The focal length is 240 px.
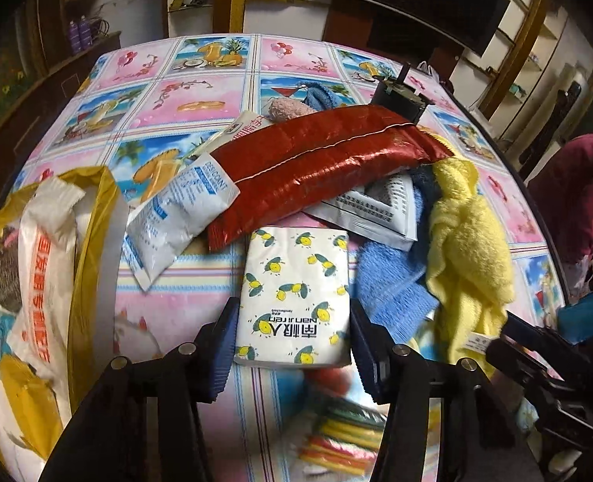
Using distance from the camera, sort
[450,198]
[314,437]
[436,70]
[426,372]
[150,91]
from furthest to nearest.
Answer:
1. [436,70]
2. [150,91]
3. [450,198]
4. [314,437]
5. [426,372]

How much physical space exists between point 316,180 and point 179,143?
0.462 ft

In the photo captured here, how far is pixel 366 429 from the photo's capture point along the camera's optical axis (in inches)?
3.99

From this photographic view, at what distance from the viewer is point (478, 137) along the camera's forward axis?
0.331 meters

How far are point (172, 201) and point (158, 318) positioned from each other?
6.7cm

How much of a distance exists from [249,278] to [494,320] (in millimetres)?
175

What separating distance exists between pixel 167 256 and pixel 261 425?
0.351ft

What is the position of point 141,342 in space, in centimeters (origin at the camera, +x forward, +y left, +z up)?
(10.7, 8.8, -5.7)

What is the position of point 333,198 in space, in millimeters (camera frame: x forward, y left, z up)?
(152, -24, 27)

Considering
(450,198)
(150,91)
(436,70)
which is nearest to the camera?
(450,198)

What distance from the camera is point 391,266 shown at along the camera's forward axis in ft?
0.489

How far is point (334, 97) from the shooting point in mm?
199

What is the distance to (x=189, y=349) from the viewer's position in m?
0.075

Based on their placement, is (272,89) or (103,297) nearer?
(103,297)

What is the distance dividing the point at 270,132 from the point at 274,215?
0.062 meters

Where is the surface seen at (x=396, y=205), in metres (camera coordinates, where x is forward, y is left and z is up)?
(0.145, -0.064, 0.023)

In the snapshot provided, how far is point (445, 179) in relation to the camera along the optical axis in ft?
0.466

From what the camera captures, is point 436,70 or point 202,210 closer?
point 202,210

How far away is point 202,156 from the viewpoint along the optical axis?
14.3cm

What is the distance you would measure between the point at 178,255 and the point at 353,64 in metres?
0.434

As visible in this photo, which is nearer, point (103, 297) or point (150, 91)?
point (103, 297)

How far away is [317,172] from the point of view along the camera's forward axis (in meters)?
0.129

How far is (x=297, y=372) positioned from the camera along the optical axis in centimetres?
11.6
